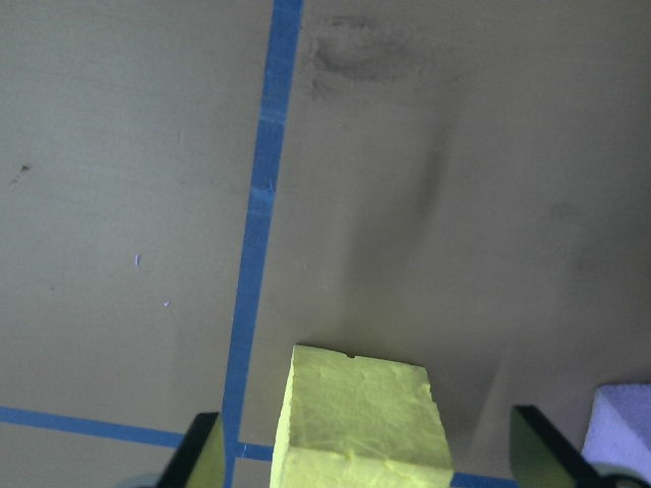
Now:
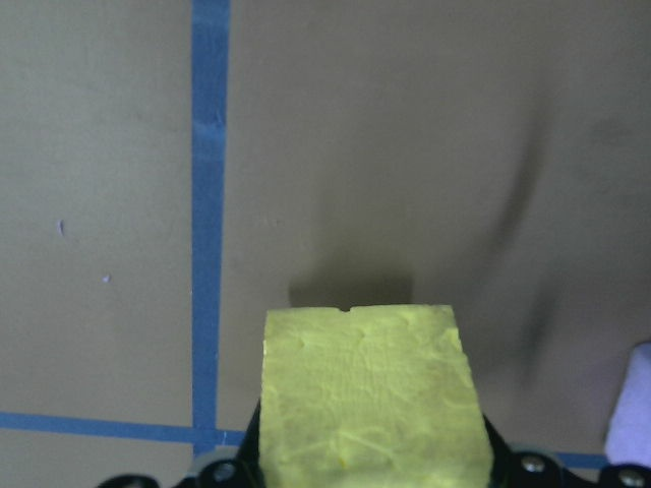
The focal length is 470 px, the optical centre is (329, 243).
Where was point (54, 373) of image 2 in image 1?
[109, 382]
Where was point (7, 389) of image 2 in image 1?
[67, 394]
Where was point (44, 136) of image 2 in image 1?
[137, 191]
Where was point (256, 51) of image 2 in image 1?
[303, 140]
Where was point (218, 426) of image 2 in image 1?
[240, 439]
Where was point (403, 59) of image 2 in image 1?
[410, 151]
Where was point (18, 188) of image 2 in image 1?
[110, 228]
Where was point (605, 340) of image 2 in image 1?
[571, 380]
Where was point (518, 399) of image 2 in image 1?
[498, 429]
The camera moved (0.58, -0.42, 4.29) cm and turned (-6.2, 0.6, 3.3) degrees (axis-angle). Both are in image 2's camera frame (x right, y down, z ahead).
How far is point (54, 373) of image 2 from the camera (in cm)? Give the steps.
In image 1: (109, 382)
Lens distortion: small
With the camera's turn undone = (109, 382) rotated by (6.2, -0.6, -3.3) degrees = (116, 341)
Shift in x = 116 - 54 = 62 px
Pixels from centre = 116 - 329 = -213 px
Depth = (focal length * move right - pixels from centre * move ahead) / shift = (470 * 0.58 - (-213) * 4.29) / 62 = (272.6 - (-913.77)) / 62 = 1186.37 / 62 = 19.1 cm
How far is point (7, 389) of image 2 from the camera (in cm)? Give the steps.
In image 1: (67, 394)
Lens distortion: small
With the camera's turn undone = (67, 394) rotated by (6.2, -0.6, -3.3) degrees = (76, 355)
Shift in x = 76 - 7 = 69 px
Pixels from centre = 76 - 329 = -253 px
Depth = (focal length * move right - pixels from centre * move ahead) / shift = (470 * 0.58 - (-253) * 4.29) / 69 = (272.6 - (-1085.37)) / 69 = 1357.97 / 69 = 19.7 cm
